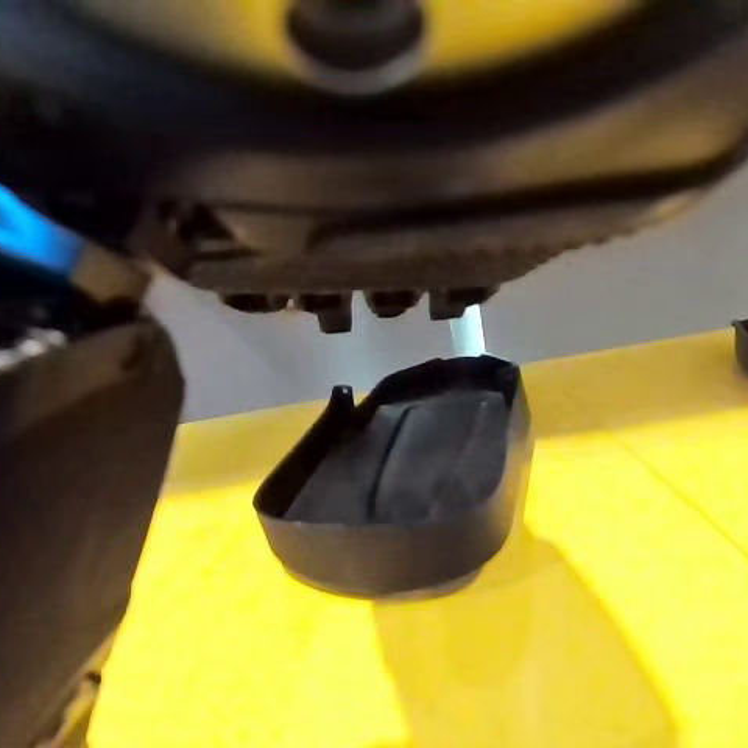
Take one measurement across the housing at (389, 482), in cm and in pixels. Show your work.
True size ≈ 16.2 cm
Edges: (254, 501), (528, 464)
Apparent size = sqrt((528 - 254)^2 + (501 - 464)^2) = 276 px
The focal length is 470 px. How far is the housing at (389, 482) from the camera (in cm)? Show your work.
Distance = focal length * true size / apparent size = 470 * 16.2 / 276 = 27.6 cm
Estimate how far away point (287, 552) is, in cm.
22.7
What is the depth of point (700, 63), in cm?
4.2
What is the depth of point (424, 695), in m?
0.164
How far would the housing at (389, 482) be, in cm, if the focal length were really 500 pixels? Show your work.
Distance = focal length * true size / apparent size = 500 * 16.2 / 276 = 29.3 cm
